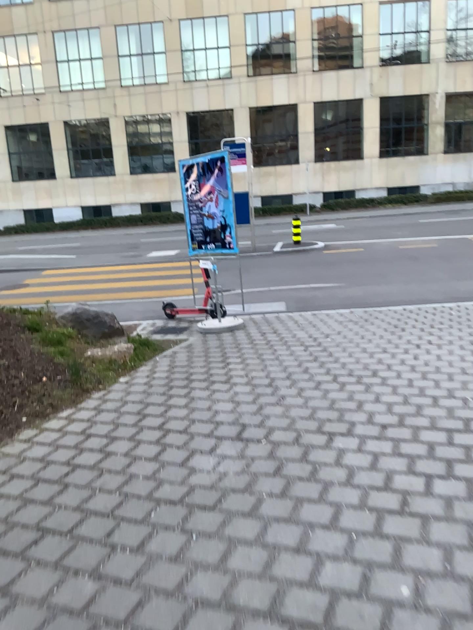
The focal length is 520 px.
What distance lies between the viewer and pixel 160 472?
10.0 ft

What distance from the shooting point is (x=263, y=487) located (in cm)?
282

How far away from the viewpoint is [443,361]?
467 cm

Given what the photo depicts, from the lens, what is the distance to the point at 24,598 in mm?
2096

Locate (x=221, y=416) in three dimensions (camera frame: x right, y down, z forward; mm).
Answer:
(-101, 794, 3861)

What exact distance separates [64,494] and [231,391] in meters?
1.78

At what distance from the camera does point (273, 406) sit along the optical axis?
13.1 feet

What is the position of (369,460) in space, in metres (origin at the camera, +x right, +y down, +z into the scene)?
(0.77, 0.88, 3.02)

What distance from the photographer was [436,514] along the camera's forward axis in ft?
8.07

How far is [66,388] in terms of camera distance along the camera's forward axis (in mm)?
4445

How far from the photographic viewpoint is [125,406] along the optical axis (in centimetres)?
416

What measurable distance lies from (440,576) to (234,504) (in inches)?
40.1

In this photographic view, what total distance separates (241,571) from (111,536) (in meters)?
0.68

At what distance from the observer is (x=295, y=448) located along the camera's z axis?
326 centimetres

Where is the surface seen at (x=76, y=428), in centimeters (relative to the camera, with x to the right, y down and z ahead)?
(-114, 86, 376)

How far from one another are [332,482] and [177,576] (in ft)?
3.31

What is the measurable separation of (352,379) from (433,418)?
3.22ft

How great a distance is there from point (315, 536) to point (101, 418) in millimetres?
2074
